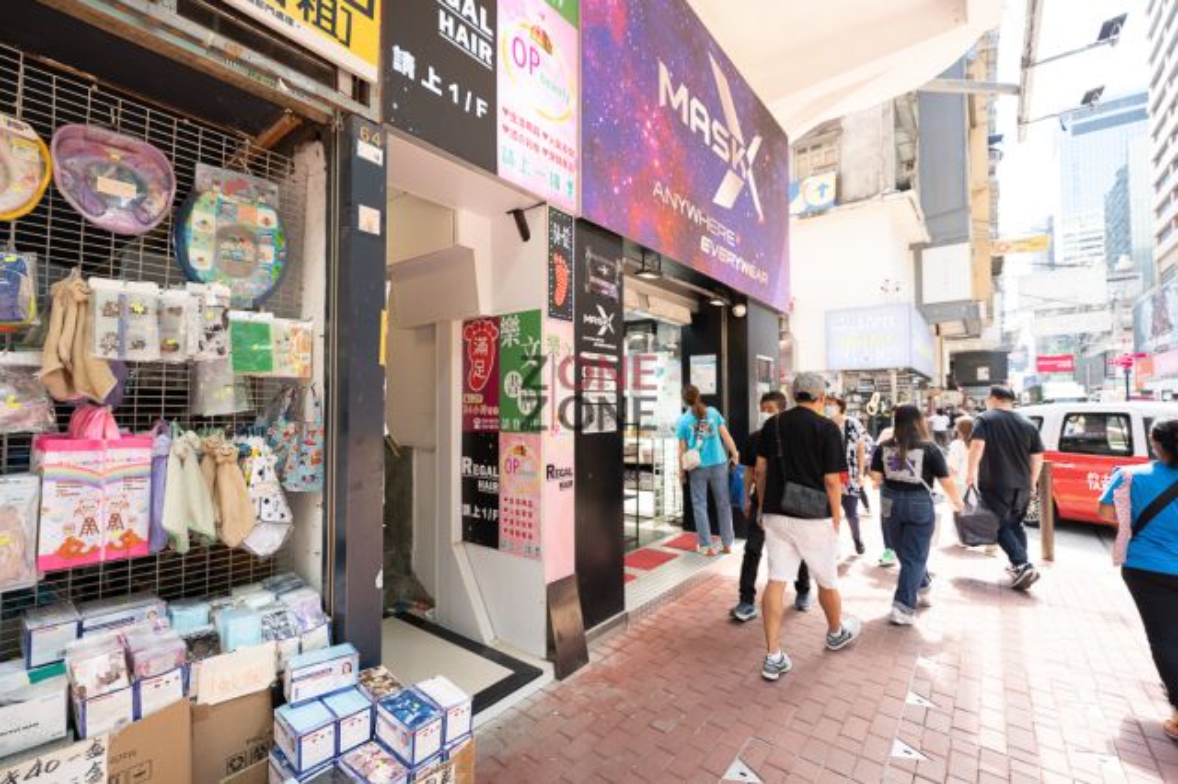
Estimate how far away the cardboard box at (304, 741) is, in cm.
180.9
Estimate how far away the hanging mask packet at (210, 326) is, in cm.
204.5
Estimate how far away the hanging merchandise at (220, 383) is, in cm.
217.8
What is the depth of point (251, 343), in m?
2.20
